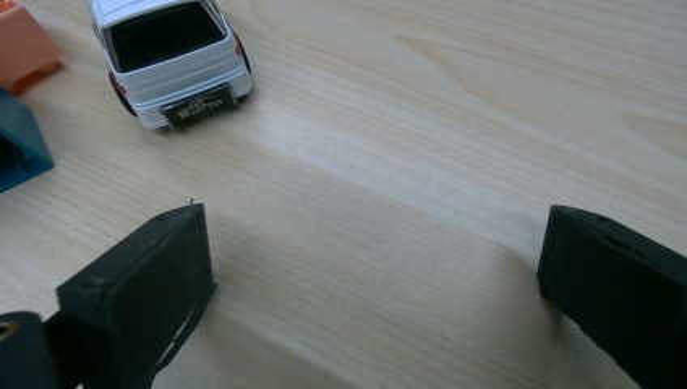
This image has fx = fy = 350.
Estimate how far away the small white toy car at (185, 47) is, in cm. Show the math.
True span ≈ 3.6 cm
Edge pixels: (111, 71), (232, 32)
Apparent span = √((232 - 111)² + (71 - 32)²) = 127 px
Depth = focal length · true span / apparent span = 350 · 3.6 / 127 = 9.9 cm
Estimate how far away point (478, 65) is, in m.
0.14
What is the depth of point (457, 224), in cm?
10.5
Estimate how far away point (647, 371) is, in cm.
6.1
